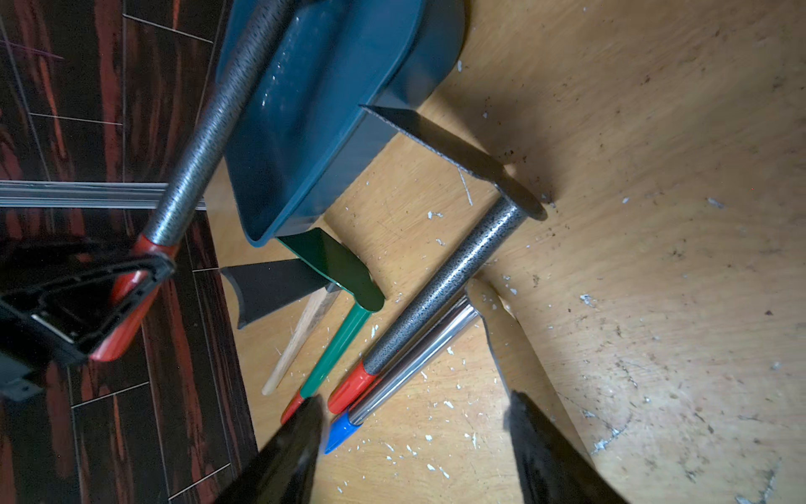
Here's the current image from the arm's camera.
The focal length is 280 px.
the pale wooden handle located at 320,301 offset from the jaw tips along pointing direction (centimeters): 22
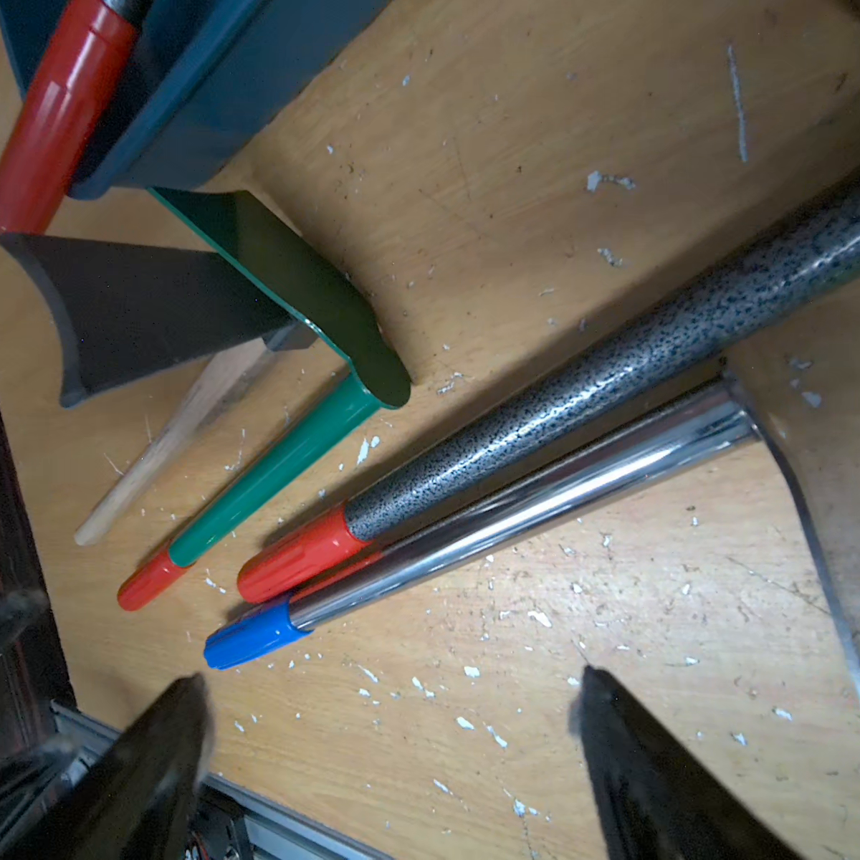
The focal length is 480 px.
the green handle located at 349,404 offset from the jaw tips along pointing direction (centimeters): 14
